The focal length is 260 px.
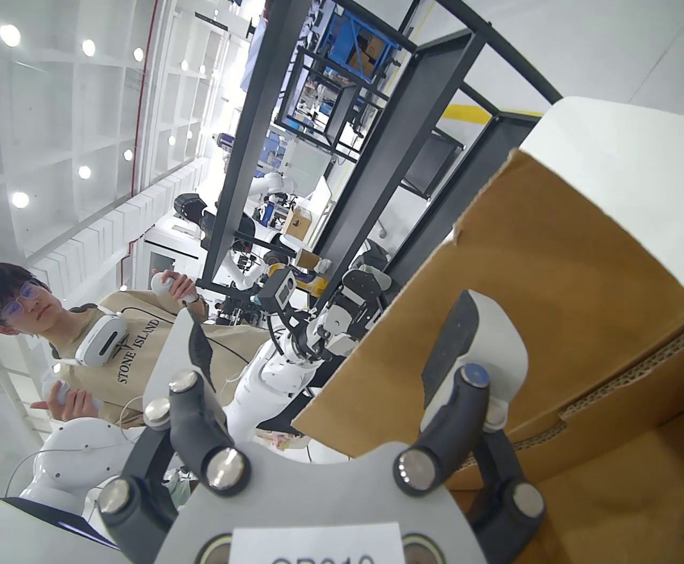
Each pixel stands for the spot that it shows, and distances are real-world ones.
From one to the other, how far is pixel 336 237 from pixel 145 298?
0.66m

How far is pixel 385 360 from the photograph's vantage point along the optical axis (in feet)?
0.48

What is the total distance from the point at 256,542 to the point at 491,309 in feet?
0.28

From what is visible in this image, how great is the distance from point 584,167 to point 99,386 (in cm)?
114.8

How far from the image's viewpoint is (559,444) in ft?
0.53

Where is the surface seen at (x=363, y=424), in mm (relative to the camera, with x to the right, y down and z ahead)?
(18, 105, 182)

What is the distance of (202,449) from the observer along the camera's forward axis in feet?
0.20

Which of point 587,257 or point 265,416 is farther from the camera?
point 265,416

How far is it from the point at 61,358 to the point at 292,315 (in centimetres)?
78.0

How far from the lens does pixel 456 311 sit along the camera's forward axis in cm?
9.5

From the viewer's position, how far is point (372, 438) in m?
0.19

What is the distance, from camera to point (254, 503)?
0.05m

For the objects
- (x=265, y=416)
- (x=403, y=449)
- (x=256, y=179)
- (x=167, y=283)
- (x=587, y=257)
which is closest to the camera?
(x=403, y=449)

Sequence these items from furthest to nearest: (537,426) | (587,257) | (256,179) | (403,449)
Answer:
(256,179)
(537,426)
(587,257)
(403,449)

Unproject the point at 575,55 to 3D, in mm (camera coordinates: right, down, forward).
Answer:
(1066, -999, 1010)

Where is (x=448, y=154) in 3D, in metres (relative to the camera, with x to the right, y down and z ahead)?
(0.631, -0.699, 1.437)

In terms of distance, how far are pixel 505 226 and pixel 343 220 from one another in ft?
2.39

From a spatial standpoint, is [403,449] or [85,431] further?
[85,431]

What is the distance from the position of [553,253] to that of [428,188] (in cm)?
157.3

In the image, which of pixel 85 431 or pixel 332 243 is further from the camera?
pixel 332 243

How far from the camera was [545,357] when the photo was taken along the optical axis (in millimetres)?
117

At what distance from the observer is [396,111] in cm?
70.4

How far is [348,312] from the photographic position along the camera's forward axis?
0.39 metres
